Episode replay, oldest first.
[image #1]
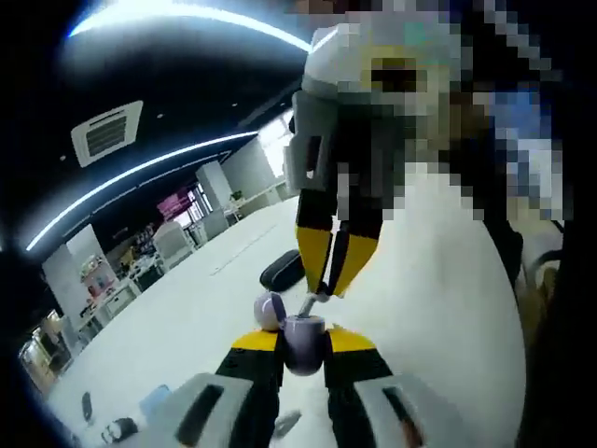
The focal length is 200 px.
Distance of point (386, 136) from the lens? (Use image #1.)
9.9 centimetres
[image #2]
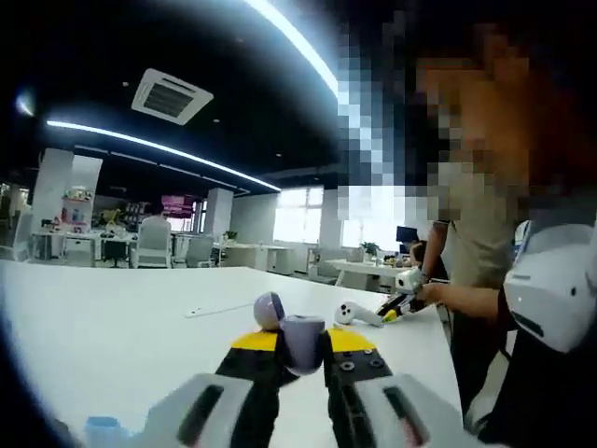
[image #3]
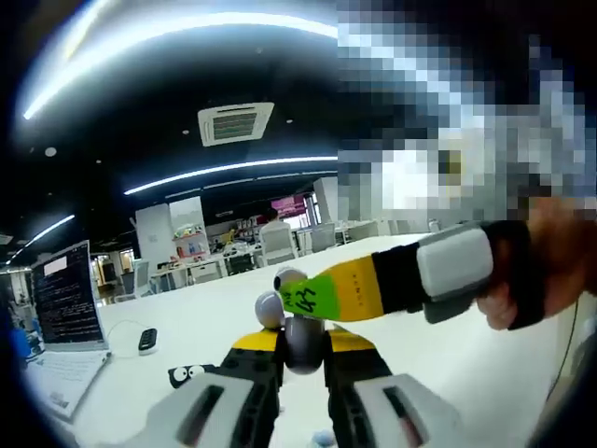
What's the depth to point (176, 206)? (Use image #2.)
268.5 centimetres
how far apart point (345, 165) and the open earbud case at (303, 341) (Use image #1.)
10.3 centimetres
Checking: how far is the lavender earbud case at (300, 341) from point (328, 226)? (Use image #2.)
489.8 centimetres
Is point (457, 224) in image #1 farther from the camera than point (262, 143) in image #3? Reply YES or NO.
NO
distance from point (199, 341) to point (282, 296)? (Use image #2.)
43.6 centimetres
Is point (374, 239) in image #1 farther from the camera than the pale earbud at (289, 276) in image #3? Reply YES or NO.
YES
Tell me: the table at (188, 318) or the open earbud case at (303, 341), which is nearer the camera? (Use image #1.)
the open earbud case
